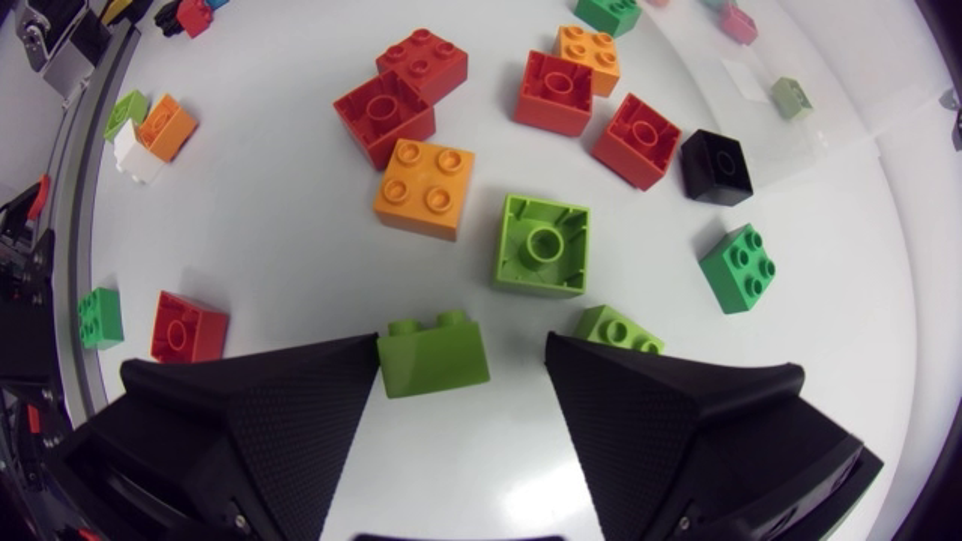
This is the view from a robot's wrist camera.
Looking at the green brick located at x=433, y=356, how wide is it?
2.0 cm
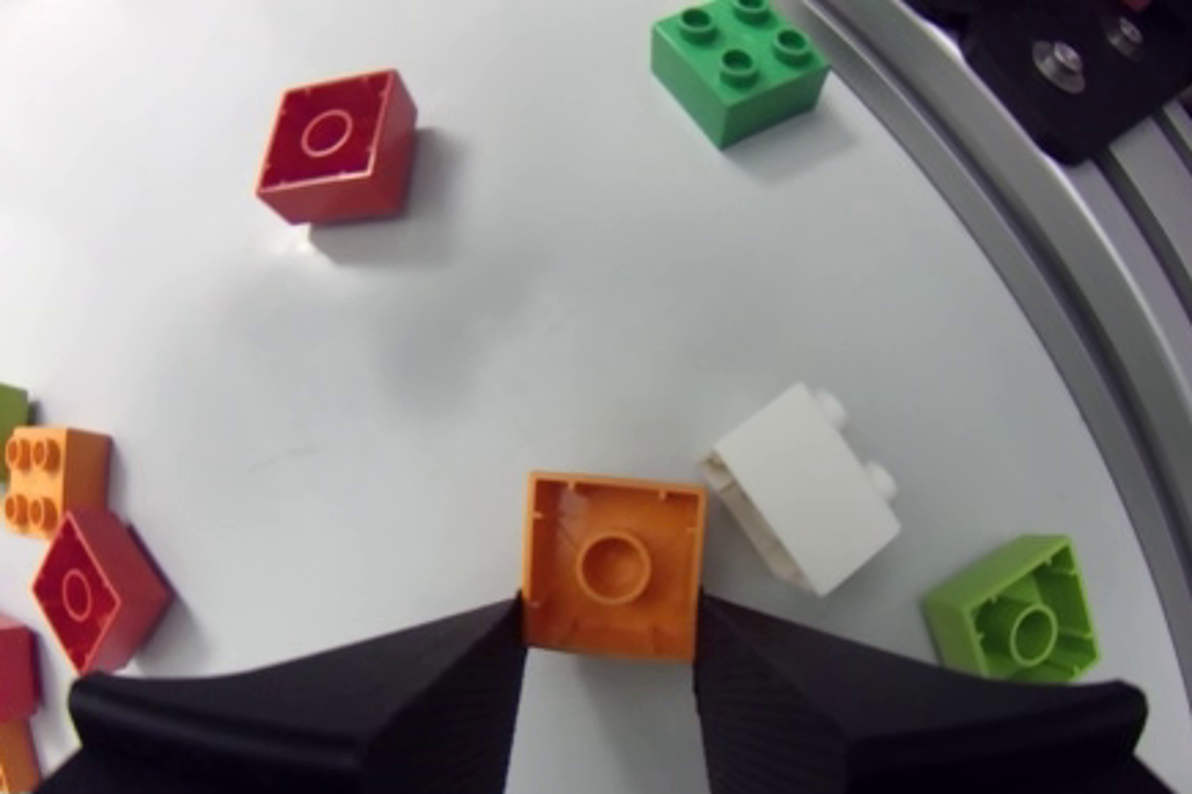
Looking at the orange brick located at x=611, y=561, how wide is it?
3.2 cm
